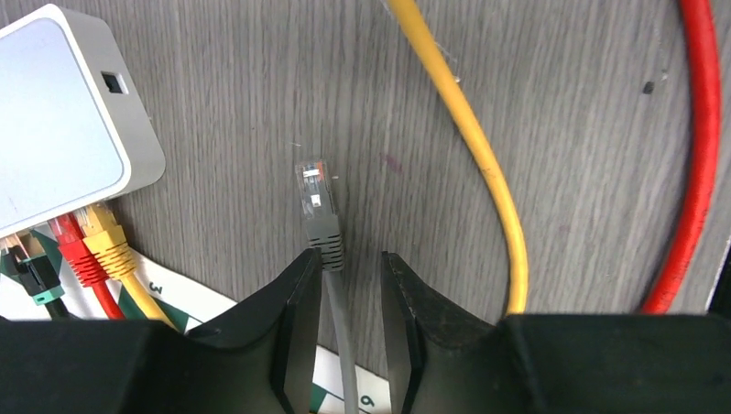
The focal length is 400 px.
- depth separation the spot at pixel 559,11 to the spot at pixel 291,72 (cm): 2.3
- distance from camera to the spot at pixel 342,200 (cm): 15.5
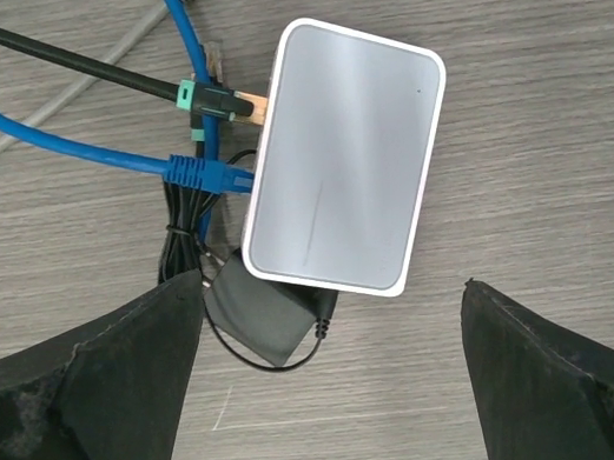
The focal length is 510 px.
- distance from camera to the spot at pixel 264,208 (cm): 20.1
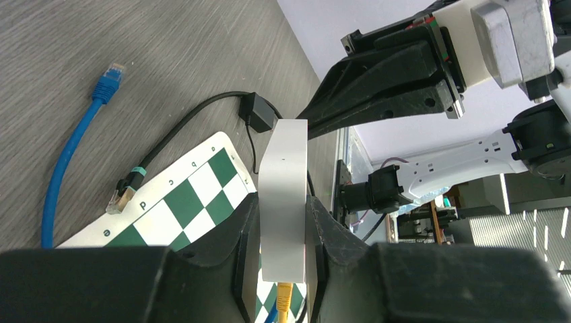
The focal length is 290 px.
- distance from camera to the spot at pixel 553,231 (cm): 349.1
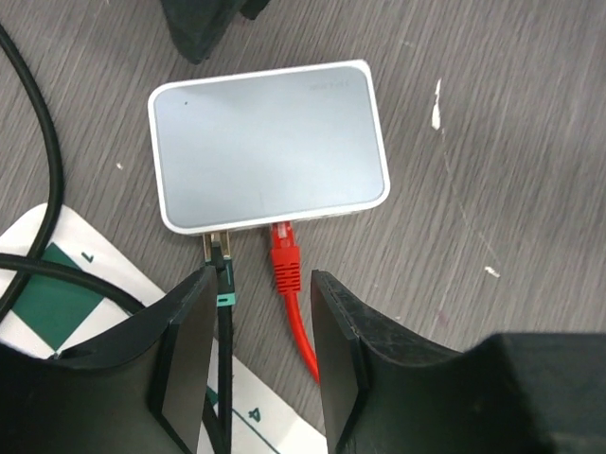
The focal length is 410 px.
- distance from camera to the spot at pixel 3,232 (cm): 18.8
